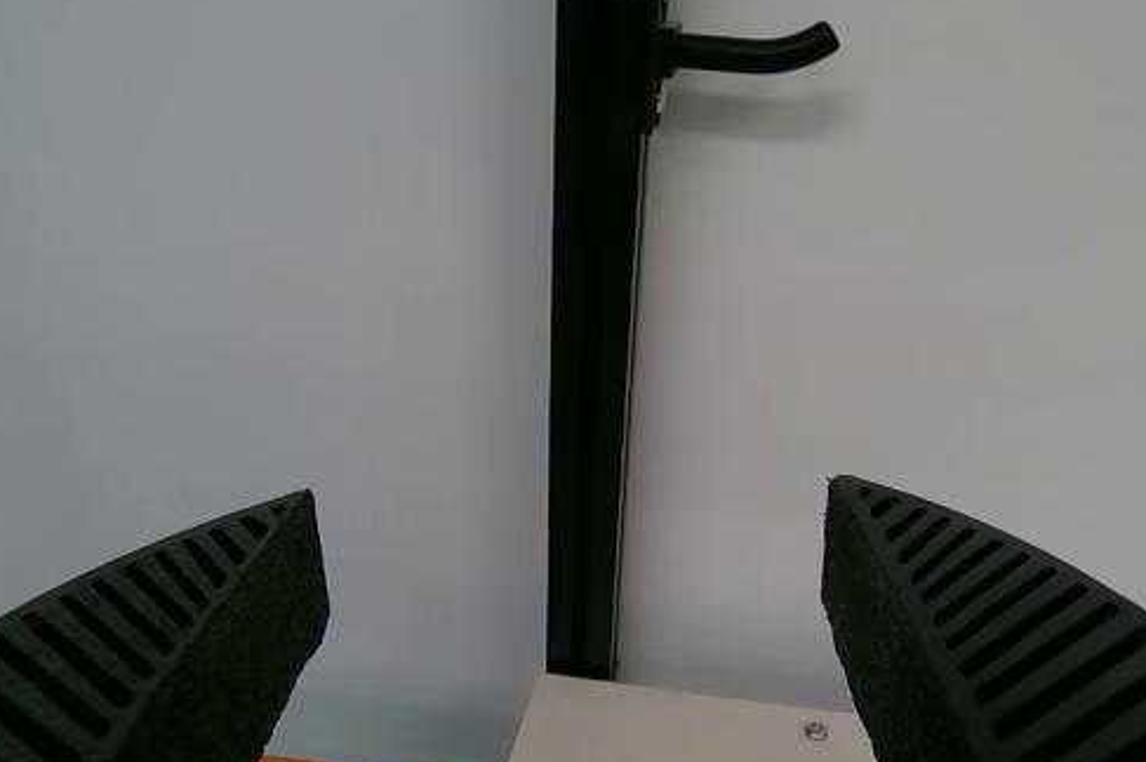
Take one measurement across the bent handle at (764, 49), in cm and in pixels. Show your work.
Actual size ≈ 7.8 cm
Edge pixels: (662, 52), (838, 47)
Size in the image = √((838 − 662)² + (52 − 47)²) = 176 px
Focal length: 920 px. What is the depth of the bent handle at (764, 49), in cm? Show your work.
Depth = focal length × actual size ÷ size in the image = 920 × 7.8 ÷ 176 = 40.8 cm
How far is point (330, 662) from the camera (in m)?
0.64
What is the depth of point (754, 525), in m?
0.56
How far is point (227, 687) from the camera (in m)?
0.10
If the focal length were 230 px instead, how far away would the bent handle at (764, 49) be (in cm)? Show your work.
Depth = focal length × actual size ÷ size in the image = 230 × 7.8 ÷ 176 = 10.2 cm
